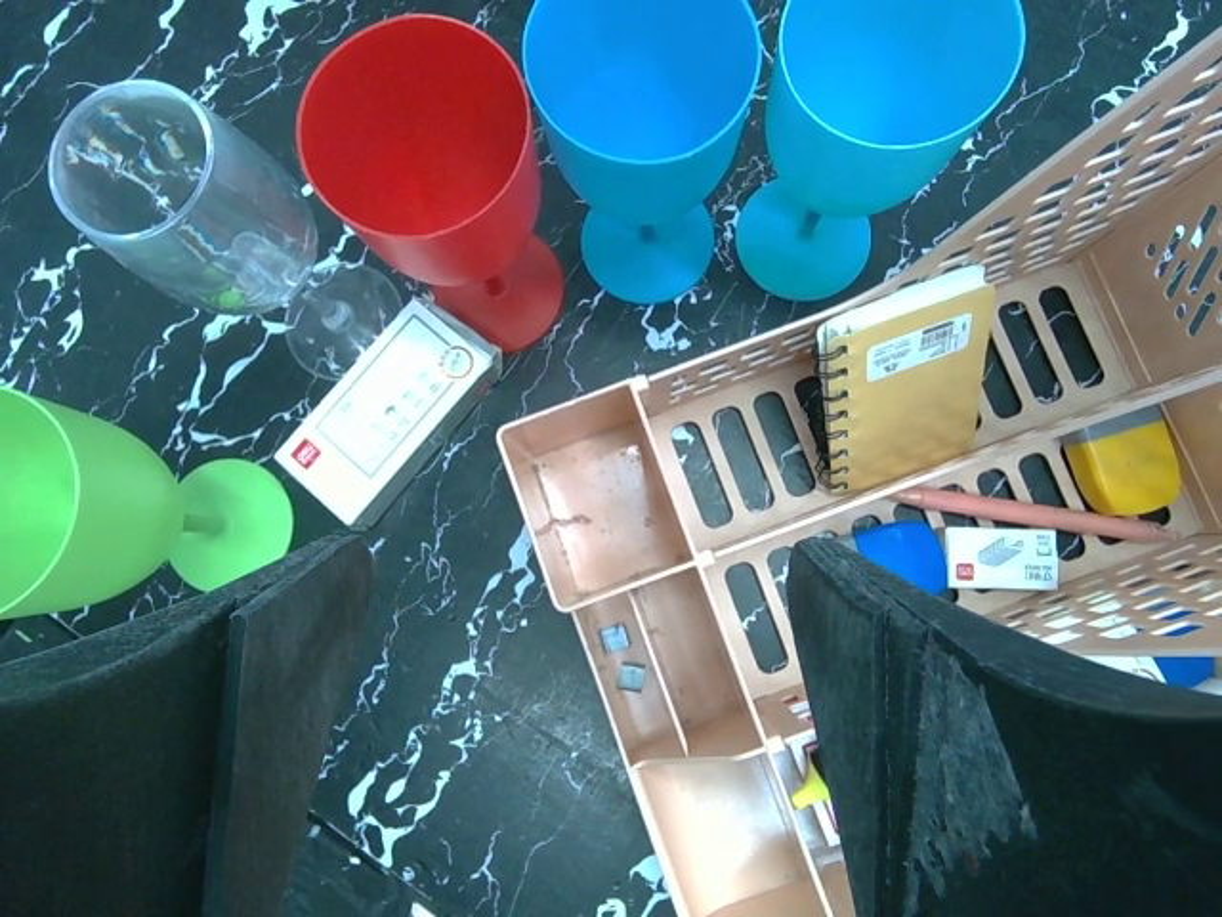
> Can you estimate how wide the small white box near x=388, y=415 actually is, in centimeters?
Approximately 5.9 cm.
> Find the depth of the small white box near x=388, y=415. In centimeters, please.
Approximately 38.2 cm.
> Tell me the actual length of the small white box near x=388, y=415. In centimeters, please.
Approximately 11.4 cm.
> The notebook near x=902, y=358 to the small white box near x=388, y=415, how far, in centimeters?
Approximately 25.0 cm.
